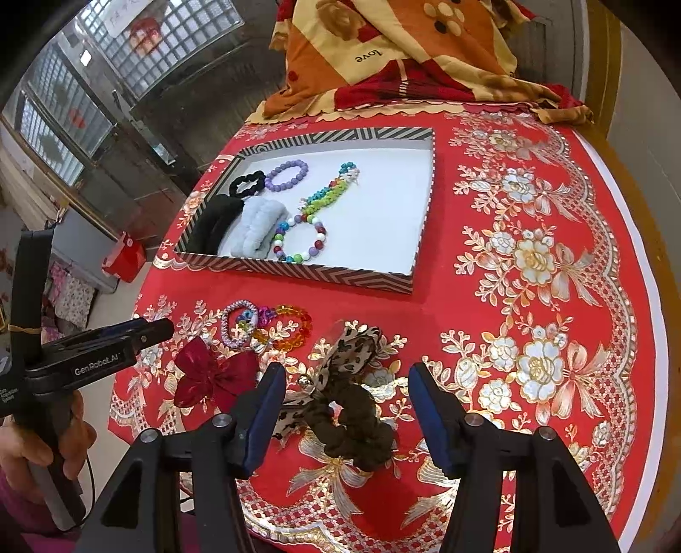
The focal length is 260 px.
### Checking: how far is the spot at (x=510, y=200) from the brown scrunchie at (x=349, y=403)?
about 0.277 m

### Checking: how far is the spot at (x=241, y=467) from the dark red bow at (x=212, y=376)?
about 0.202 m

### Checking: how far is the striped box at (x=297, y=272) from the spot at (x=216, y=170)?
about 0.380 m

### Checking: how far is the spot at (x=242, y=369) from the spot at (x=496, y=389)?
about 0.230 m

### Checking: how far is the spot at (x=128, y=246) from the spot at (x=298, y=334)?
about 2.512 m

### Does the striped box at (x=297, y=272) lie beyond 0.62 m of the camera? Write 1 for yes and 0 for no.
0

